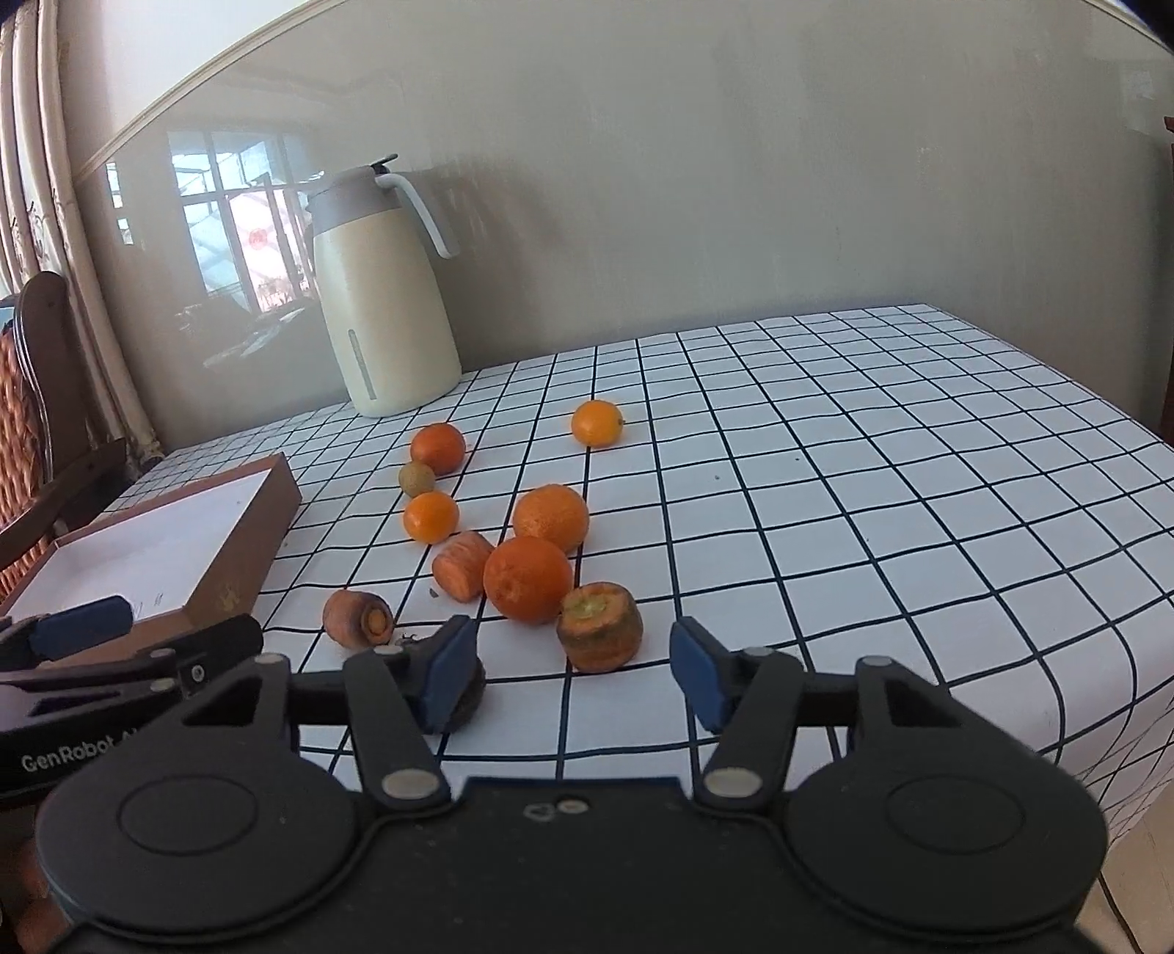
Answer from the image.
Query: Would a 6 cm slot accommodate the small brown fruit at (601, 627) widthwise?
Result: yes
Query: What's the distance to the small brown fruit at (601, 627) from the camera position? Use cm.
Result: approximately 20.5 cm
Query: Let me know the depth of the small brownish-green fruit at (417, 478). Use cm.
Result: approximately 37.0 cm
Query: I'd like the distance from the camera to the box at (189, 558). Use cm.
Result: approximately 37.6 cm
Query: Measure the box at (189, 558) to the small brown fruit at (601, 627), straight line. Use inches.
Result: approximately 14.8 in
